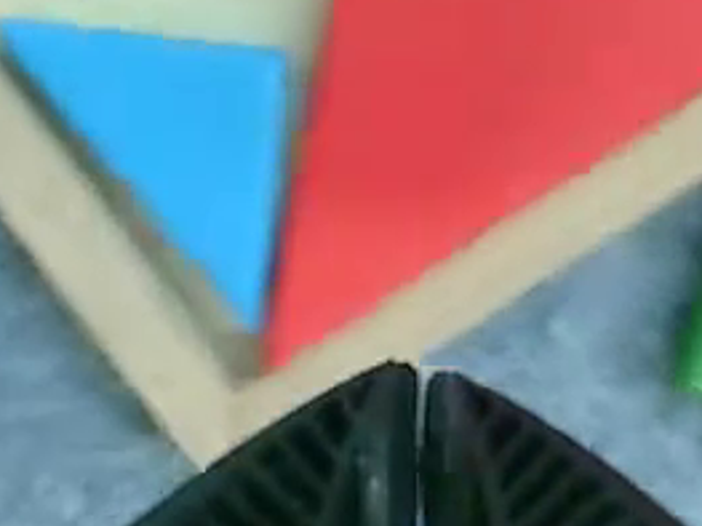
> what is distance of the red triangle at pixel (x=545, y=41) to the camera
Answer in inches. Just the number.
5.5
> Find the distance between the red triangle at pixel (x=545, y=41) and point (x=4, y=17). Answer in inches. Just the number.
2.6
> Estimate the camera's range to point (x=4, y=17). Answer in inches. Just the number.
5.9
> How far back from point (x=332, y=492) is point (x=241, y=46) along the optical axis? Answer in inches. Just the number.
1.5
